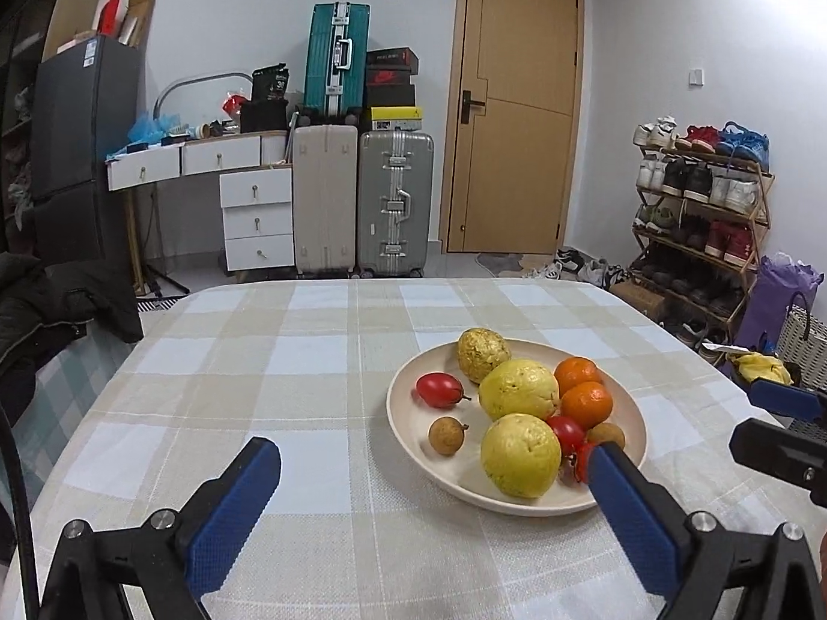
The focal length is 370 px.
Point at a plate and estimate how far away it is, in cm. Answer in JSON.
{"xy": [633, 419], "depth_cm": 30.6}
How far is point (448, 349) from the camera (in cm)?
39.5
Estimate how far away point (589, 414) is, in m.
0.289
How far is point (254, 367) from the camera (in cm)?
37.2
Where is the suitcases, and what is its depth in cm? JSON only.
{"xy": [396, 197], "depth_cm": 176.1}
